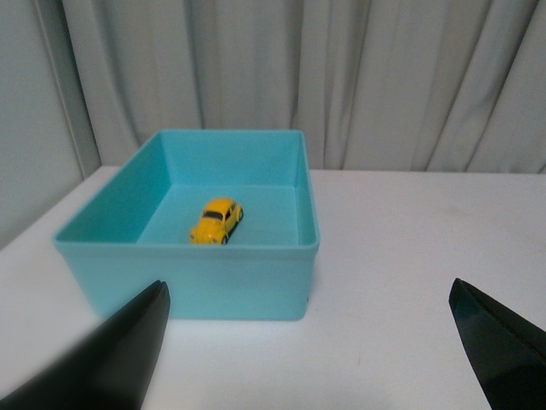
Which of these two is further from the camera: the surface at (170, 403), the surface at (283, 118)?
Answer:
The surface at (283, 118)
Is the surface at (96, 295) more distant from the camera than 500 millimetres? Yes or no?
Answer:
No
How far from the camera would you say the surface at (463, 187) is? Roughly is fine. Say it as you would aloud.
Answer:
Six hundred eighty-six millimetres
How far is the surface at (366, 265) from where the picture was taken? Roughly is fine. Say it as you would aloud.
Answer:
Four hundred eighty millimetres
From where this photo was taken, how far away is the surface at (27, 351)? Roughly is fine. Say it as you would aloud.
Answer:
Three hundred forty-nine millimetres
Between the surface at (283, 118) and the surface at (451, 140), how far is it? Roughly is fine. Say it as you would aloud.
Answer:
Three hundred fourteen millimetres
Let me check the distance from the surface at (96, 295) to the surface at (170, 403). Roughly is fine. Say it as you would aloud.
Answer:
One hundred thirty-two millimetres
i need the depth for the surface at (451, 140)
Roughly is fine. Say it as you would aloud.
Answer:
Six hundred forty-one millimetres
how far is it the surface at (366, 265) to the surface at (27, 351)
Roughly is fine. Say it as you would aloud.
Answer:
Four hundred five millimetres
